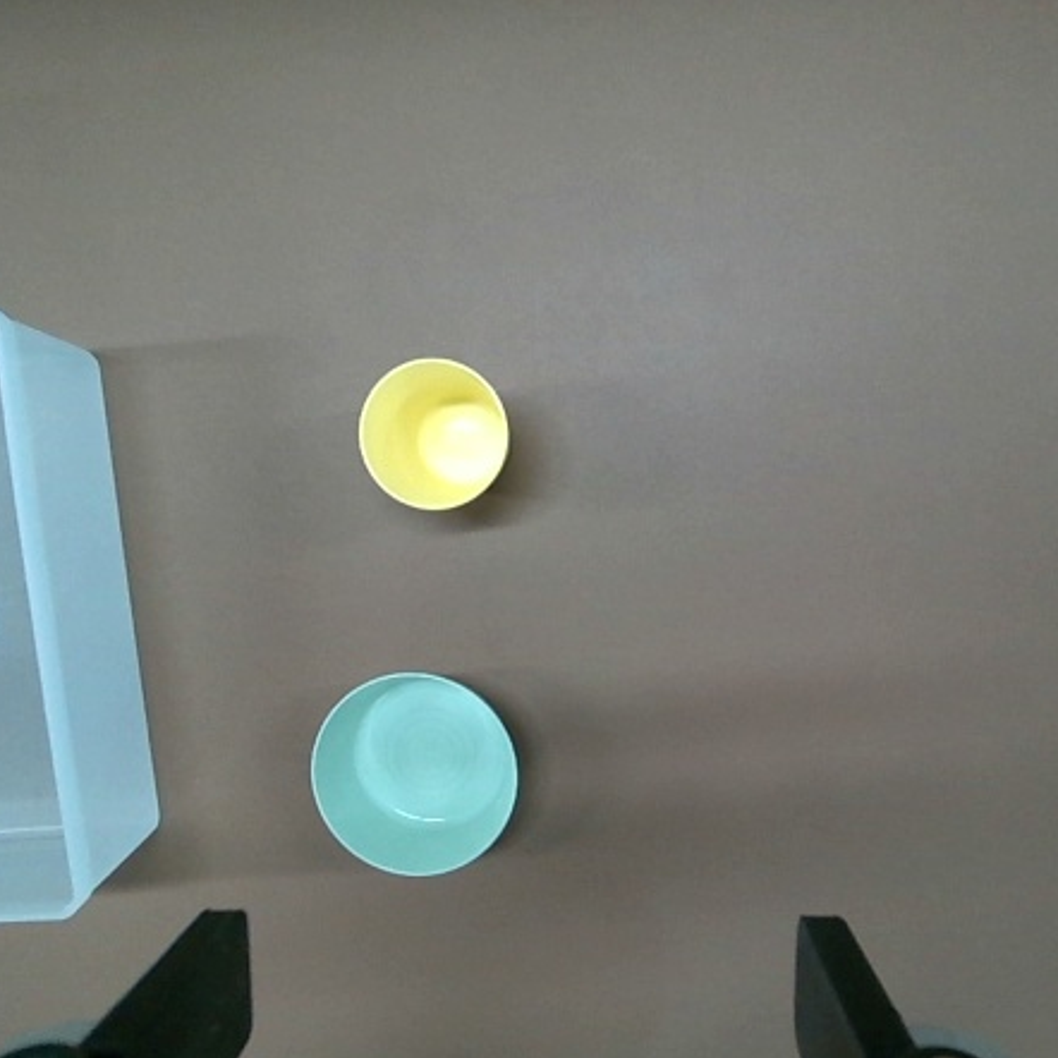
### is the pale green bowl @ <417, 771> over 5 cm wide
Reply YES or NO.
YES

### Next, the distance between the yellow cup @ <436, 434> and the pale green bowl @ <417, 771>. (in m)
Close to 0.208 m.

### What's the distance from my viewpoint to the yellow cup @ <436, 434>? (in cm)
Looks like 54.9 cm.

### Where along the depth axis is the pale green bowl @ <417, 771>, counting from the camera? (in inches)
It's about 22.7 in away.

